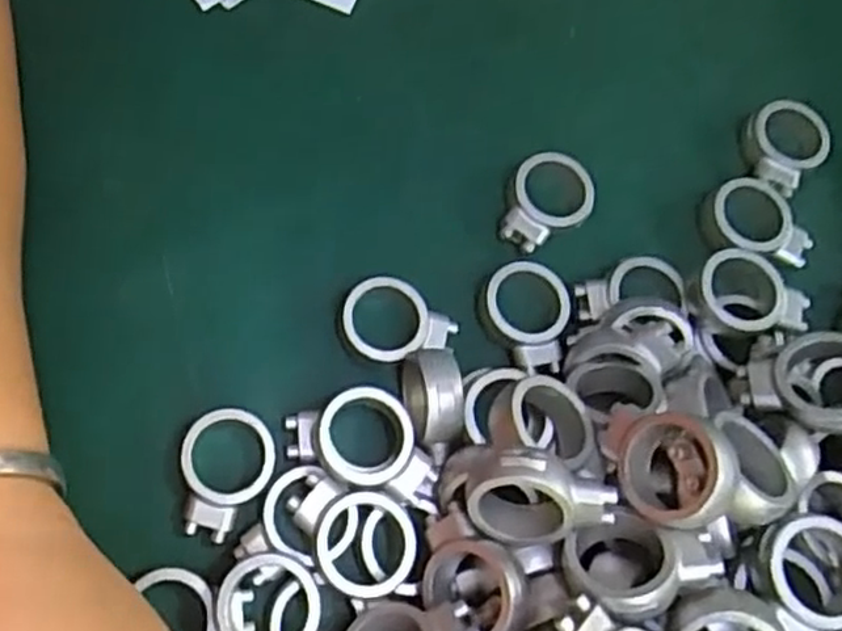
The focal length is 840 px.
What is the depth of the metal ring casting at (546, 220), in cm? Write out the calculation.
Opposite edges: (533, 154), (533, 252)
Actual size ≈ 3.1 cm
Size in pixels = 252 - 154 = 98 px
Distance from the camera = focal length · actual size / size in pixels = 840 · 3.1 / 98 = 26.6 cm
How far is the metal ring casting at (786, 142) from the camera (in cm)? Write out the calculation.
Opposite edges: (752, 175), (816, 111)
Actual size ≈ 3.0 cm
Size in pixels = √((816 - 752)² + (175 - 111)²) = 91 px
Distance from the camera = focal length · actual size / size in pixels = 840 · 3.0 / 91 = 27.7 cm
